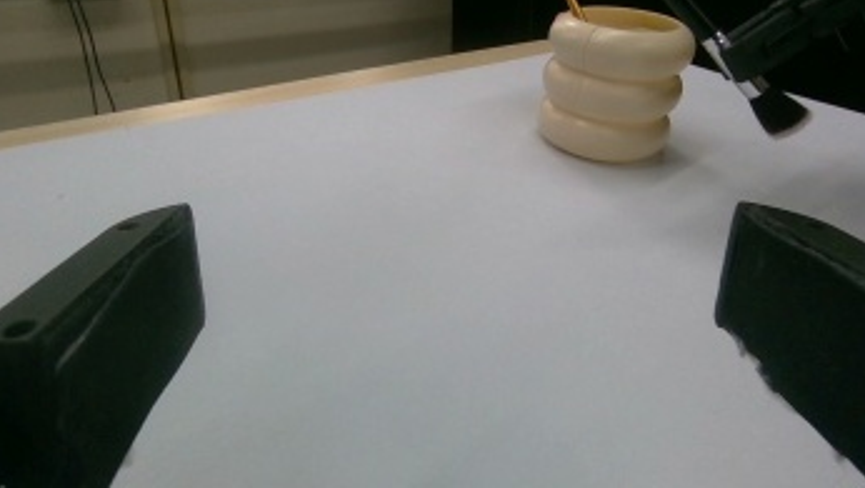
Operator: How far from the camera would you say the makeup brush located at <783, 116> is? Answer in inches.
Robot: 12.2in.
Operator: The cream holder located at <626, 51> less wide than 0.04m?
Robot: No.
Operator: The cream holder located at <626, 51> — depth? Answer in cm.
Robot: 36.4cm.
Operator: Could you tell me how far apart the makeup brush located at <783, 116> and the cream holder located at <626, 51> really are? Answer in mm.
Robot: 102mm.
